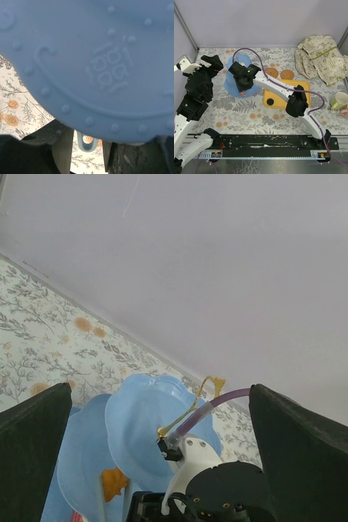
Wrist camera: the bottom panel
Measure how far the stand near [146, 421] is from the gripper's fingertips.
It's 23.7cm.
